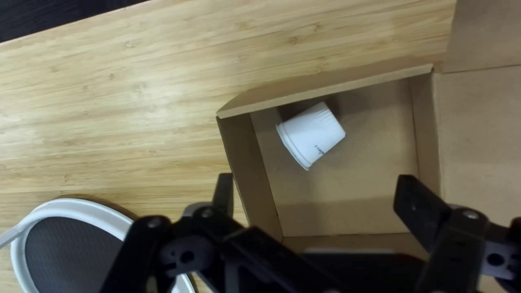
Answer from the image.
Operator: How wide should I open the fingers to get around the white paper cup (millimetres)? Return JSON.
Robot: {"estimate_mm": 47}
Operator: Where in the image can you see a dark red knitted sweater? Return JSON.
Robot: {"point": null}
Operator: Does the photo show a cardboard box? Return JSON.
Robot: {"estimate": true}
